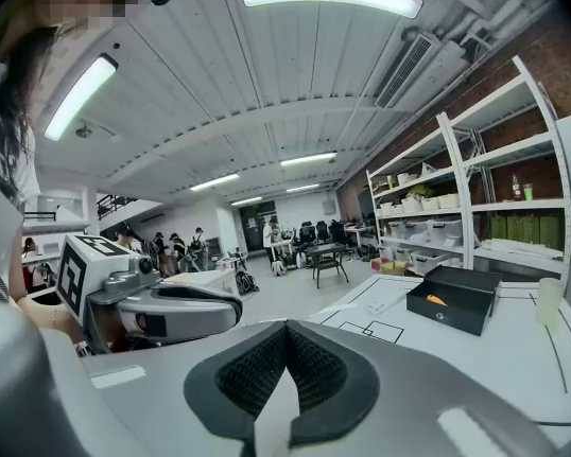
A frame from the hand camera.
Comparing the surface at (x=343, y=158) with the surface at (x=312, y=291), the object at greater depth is the surface at (x=343, y=158).
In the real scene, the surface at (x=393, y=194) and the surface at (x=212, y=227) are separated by 5.00 m, point to point.
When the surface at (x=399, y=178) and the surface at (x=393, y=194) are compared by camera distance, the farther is the surface at (x=393, y=194).
